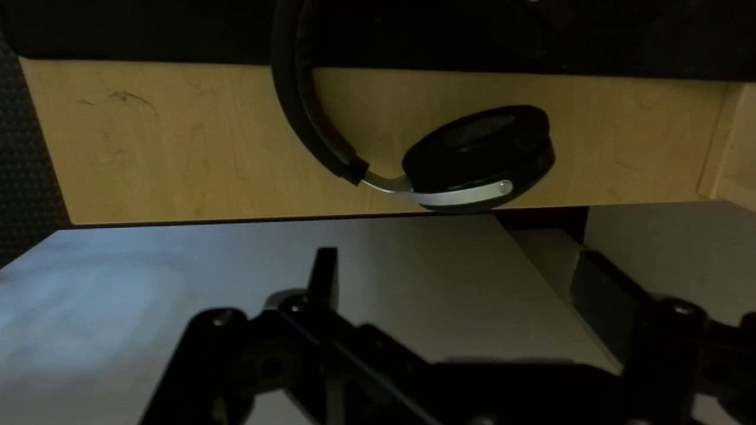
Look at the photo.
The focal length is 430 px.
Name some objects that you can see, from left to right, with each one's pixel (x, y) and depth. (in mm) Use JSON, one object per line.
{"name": "black headphones", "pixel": [485, 160], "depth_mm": 288}
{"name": "black desk mat", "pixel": [716, 39], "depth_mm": 340}

